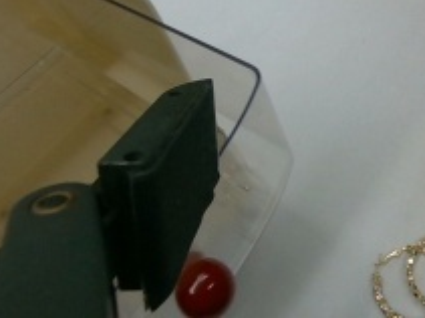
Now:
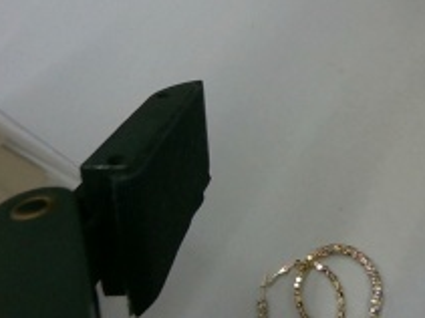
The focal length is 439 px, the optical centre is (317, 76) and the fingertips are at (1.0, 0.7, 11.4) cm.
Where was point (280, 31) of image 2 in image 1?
[388, 47]
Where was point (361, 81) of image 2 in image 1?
out of view
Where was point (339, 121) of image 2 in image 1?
out of view
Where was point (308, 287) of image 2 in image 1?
[419, 269]
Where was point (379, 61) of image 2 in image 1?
out of view
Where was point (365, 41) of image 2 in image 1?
out of view
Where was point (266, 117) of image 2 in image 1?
[377, 121]
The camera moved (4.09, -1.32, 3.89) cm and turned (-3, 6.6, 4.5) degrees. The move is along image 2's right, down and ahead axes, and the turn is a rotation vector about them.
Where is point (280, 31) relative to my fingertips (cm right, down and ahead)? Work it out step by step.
In image 1: (388, 47)
Lens distortion: small
Corrected for the turn = (388, 47) rotated by (3, -6.6, -4.5) degrees = (334, 21)
Disparity in x = 334 − 280 = 54 px
Pixels from centre = 334 − 317 = 17 px
Depth = (focal length × move right − pixels from centre × move ahead) / disparity = (439 × 4.09 − 17 × 3.89) / 54 = (1795.51 − 66.13) / 54 = 1729.38 / 54 = 32.0 cm
Right of the camera = (x − centre x) × depth / focal length = (280 − 317) × 32.0 / 439 = -2.7 cm
Down from the camera = (y − centre y) × depth / focal length = (31 − 76) × 32.0 / 439 = -3.3 cm
From the fingertips = (right, down, depth) − fingertips = (-2.7, -3.3, 32.0) − (1.0, 0.7, 11.4) = (-3.7, -4.0, 20.6) cm
Would the fingertips close on that exact spot? no
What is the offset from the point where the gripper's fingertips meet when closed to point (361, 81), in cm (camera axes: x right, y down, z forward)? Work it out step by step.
In image 1: out of view, so can't triangulate
Estimated depth ≈ 28.7 cm
Right of the camera = (x − centre x) × depth / focal length = (361 − 317) × 28.7 / 439 = 2.9 cm
Down from the camera = (y − centre y) × depth / focal length = (81 − 76) × 28.7 / 439 = 0.3 cm
From the fingertips = (right, down, depth) − fingertips = (2.9, 0.3, 28.7) − (1.0, 0.7, 11.4) = (1.9, -0.4, 17.3) cm
Would the fingertips close on that exact spot? no
